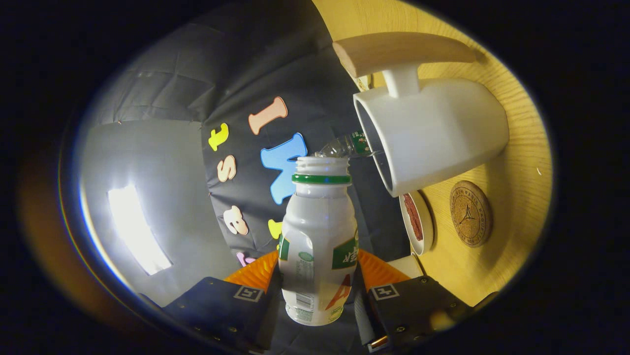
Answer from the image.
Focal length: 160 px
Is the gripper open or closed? Closed around a bottle
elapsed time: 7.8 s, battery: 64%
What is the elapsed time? The elapsed time is 7.8 s.
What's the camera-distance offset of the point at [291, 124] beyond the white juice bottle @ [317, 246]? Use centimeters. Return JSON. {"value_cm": 73.7}
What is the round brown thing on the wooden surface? It is a flat, round brown disc with a dark pattern on it, like a coaster.
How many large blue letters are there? One
